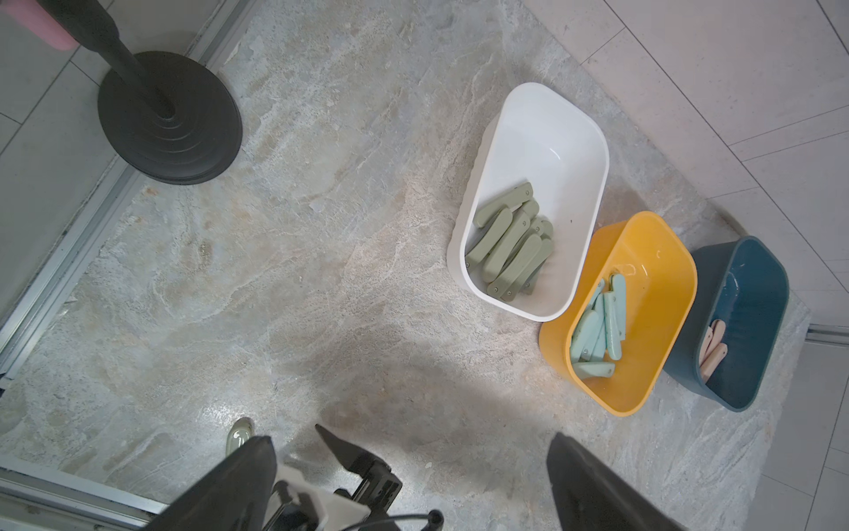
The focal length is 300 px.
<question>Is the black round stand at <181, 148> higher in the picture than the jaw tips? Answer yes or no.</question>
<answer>Yes.</answer>
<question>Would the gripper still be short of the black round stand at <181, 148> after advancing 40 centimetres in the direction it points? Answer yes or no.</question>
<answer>No</answer>
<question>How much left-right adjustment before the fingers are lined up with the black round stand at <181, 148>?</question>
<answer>Around 21.7 centimetres to the left.</answer>
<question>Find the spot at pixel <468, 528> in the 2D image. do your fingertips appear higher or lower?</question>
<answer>In the 2D image, the fingertips appear higher than the spot at pixel <468, 528>.</answer>
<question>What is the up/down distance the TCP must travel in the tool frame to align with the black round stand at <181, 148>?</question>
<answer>6.4 centimetres up in the wrist view.</answer>
